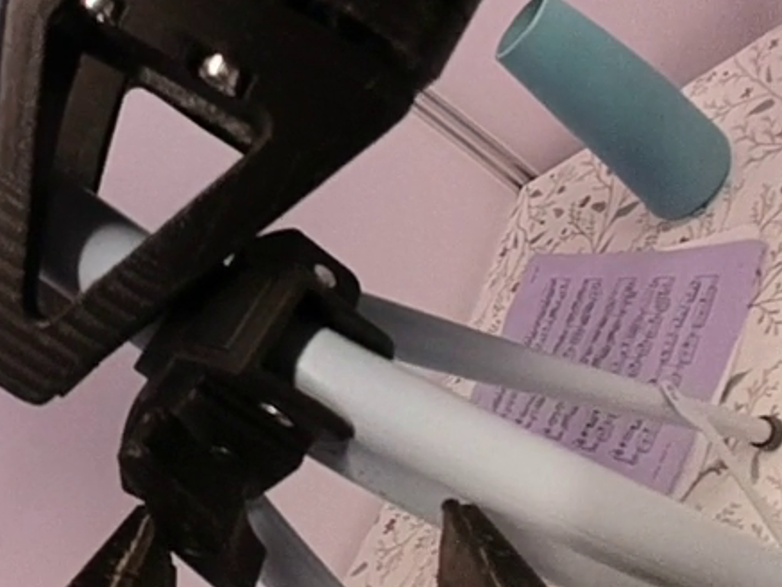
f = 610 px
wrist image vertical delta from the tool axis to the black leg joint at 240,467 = 0.016m up
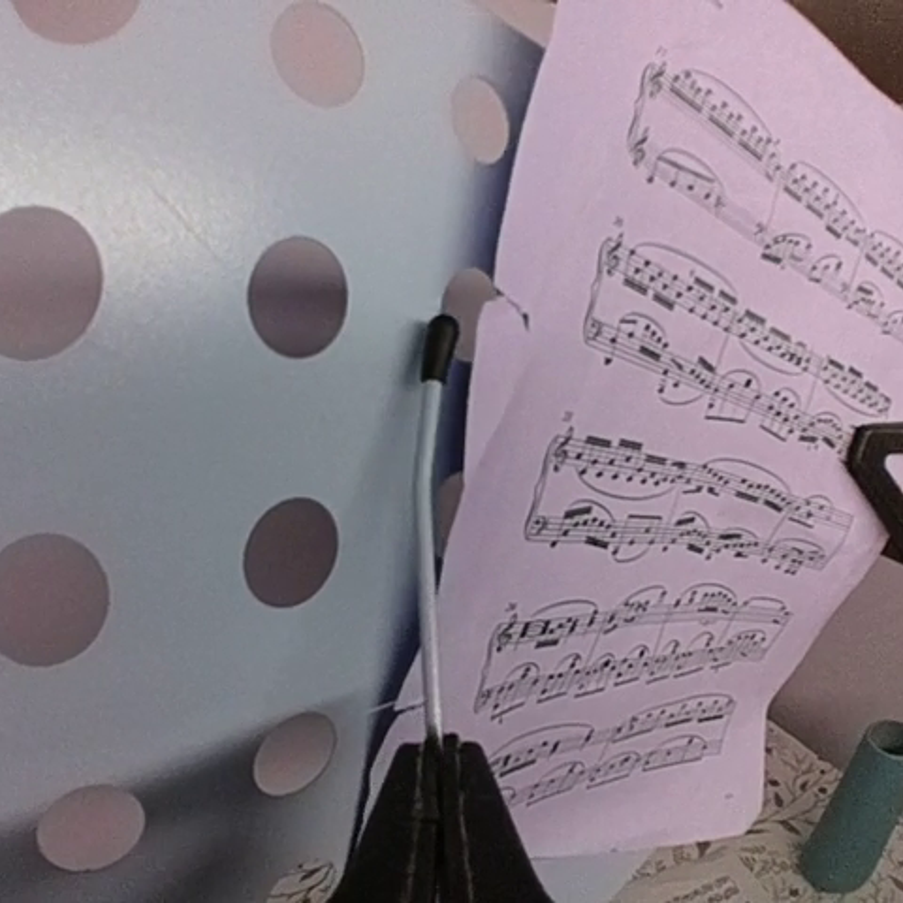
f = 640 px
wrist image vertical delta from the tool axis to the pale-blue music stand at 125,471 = 0.047m up
